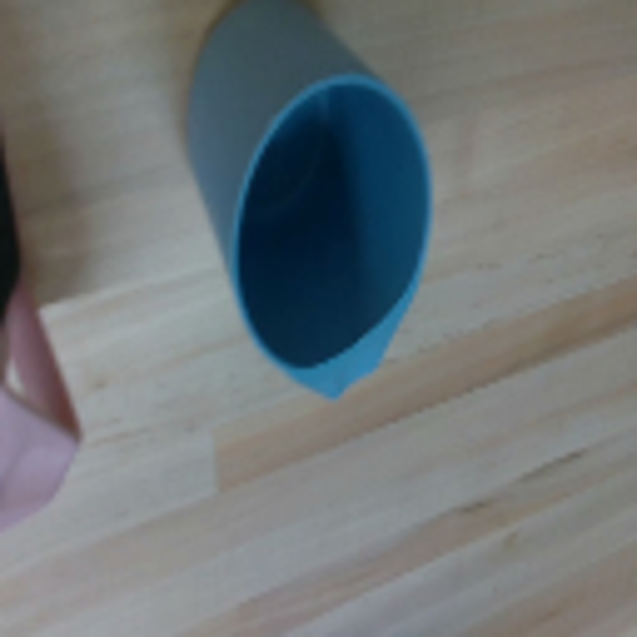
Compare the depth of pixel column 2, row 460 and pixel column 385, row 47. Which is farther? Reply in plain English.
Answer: Of pixel column 2, row 460 and pixel column 385, row 47, the one with the larger depth is pixel column 385, row 47.
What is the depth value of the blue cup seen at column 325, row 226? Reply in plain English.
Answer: The blue cup seen at column 325, row 226 appears at a camera distance of 11.9 inches.
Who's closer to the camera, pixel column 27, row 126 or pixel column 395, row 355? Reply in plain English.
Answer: Comparing pixel column 27, row 126 and pixel column 395, row 355, the smaller distance from the camera belongs to pixel column 27, row 126.
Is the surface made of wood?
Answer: Yes, it looks like wood.
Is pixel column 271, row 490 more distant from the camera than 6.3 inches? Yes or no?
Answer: yes
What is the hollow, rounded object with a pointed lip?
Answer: It looks like a blue cup with a pouring spout.
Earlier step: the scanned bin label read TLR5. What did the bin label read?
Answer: The bin label read TLR5.
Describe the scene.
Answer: A blue cup-like container with a pointed lip sits on a light wooden surface, with its open end facing the camera. At the left edge, part of a pink object and something black are visible.
